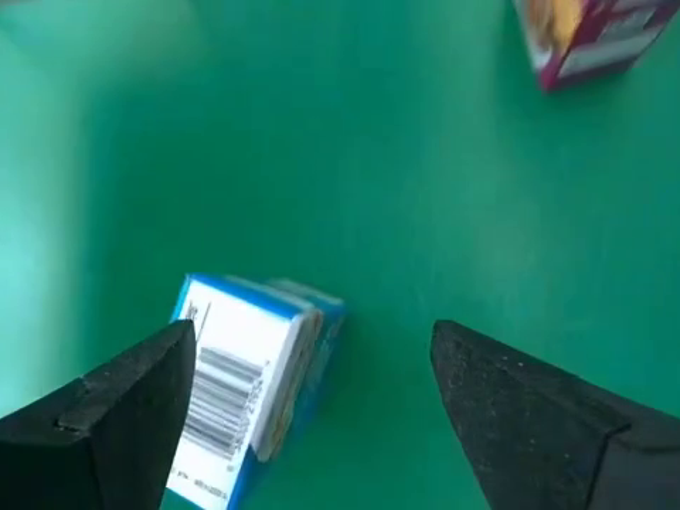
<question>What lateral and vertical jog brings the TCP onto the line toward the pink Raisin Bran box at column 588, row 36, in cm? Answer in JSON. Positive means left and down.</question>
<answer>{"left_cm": -12.2, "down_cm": -7.9}</answer>
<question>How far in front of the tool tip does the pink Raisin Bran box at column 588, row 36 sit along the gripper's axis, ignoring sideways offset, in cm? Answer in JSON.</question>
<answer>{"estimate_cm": 11.6}</answer>
